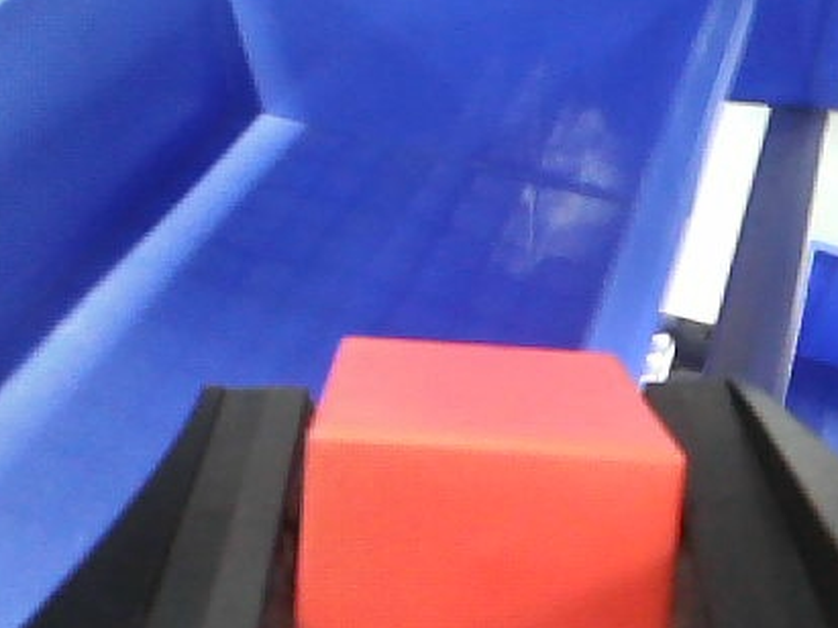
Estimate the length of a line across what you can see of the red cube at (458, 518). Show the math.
Real size: about 3.4 cm
Opposite edges: (302, 518), (679, 518)
Size in the image = 679 - 302 = 377 px
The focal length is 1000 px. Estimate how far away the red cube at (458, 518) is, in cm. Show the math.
Depth = focal length * real size / size in the image = 1000 * 3.4 / 377 = 9.0 cm
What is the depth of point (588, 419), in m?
0.098
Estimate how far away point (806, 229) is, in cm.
59.2
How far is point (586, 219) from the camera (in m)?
0.621
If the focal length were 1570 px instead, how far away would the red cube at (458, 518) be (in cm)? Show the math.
Depth = focal length * real size / size in the image = 1570 * 3.4 / 377 = 14.2 cm
